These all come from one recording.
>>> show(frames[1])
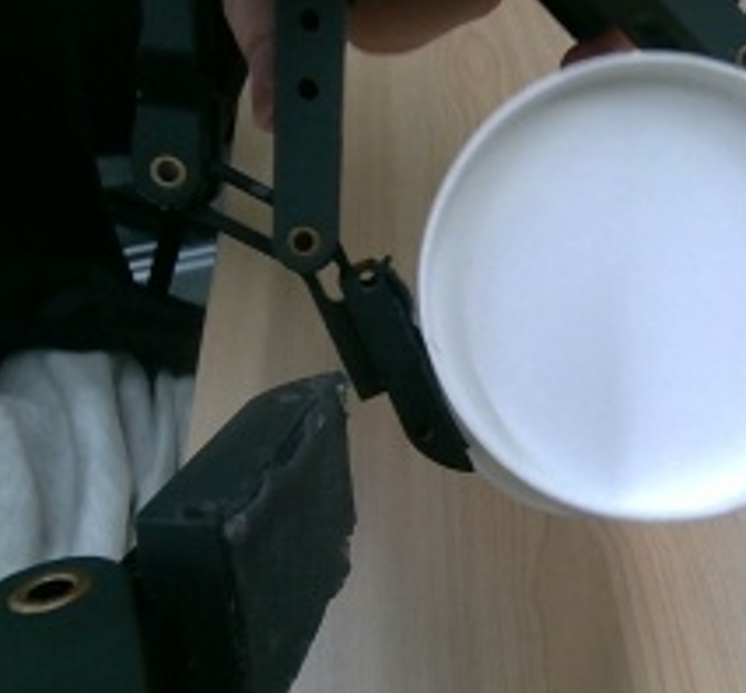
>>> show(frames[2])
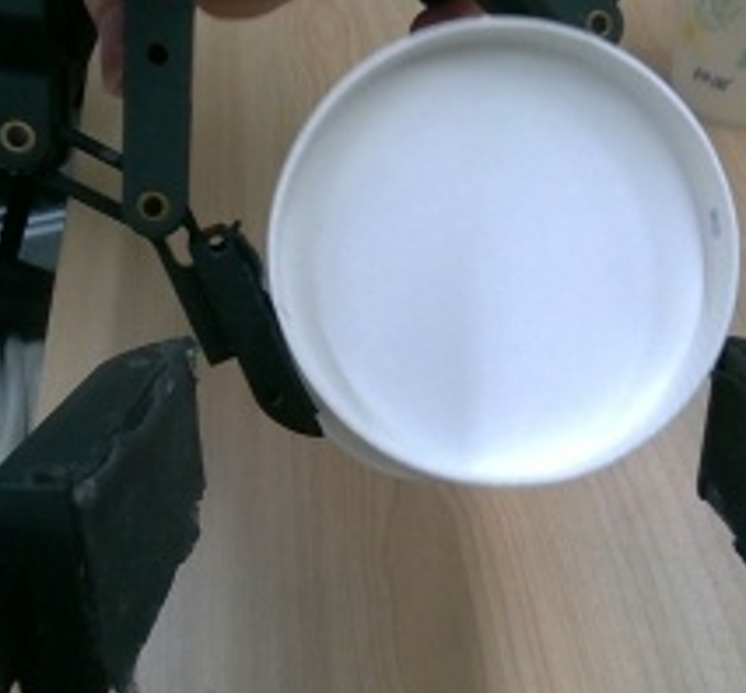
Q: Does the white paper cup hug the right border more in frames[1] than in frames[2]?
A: yes
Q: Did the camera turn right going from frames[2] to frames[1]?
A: no
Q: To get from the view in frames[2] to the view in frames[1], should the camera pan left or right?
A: left
